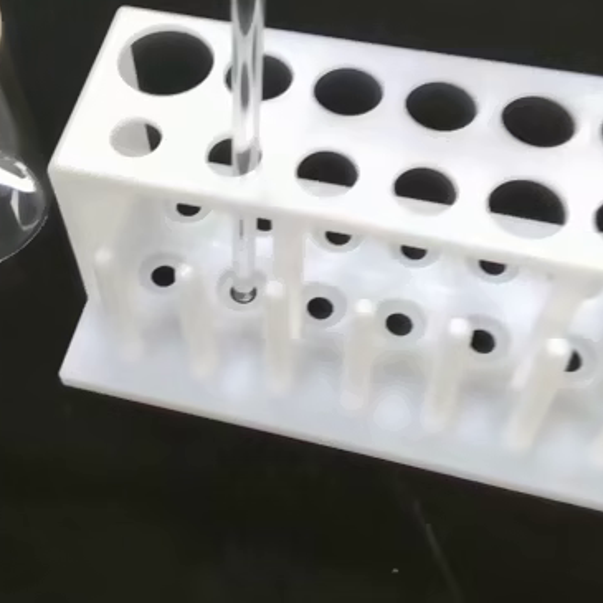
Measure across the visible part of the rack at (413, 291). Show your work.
Actual size ≈ 13.1 cm
Edges: (377, 457), (447, 56)
Apparent size = √((447 - 377)² + (457 - 56)²) = 407 px
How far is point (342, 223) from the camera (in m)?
0.284
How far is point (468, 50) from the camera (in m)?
0.433
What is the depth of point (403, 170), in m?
0.290
